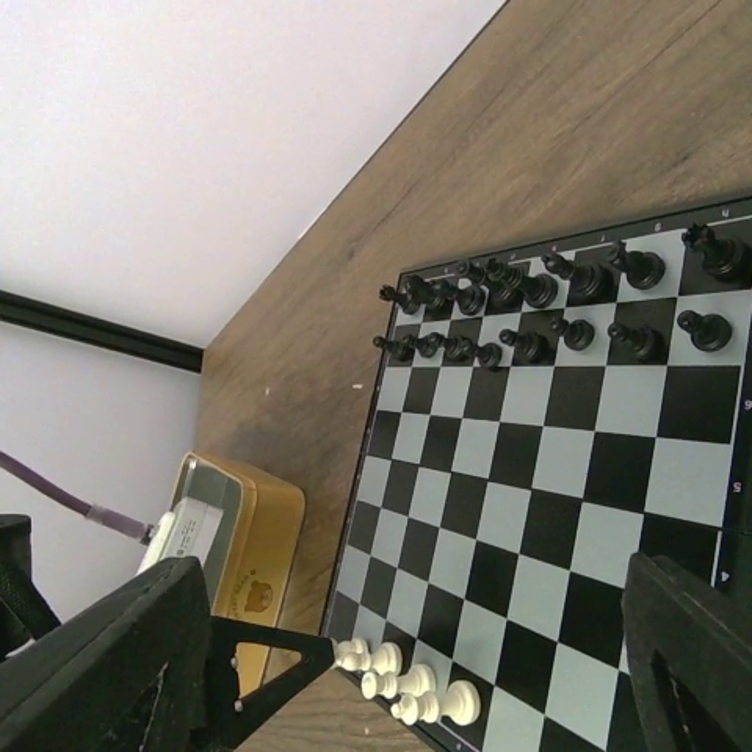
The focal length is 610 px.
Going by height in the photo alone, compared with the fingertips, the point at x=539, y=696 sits lower.
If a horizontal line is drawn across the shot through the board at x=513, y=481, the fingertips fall below it.
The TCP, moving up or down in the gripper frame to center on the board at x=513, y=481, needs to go 11.3 centimeters down.
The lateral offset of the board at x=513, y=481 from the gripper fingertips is 5.2 centimeters to the right.
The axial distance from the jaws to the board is 19.4 centimeters.
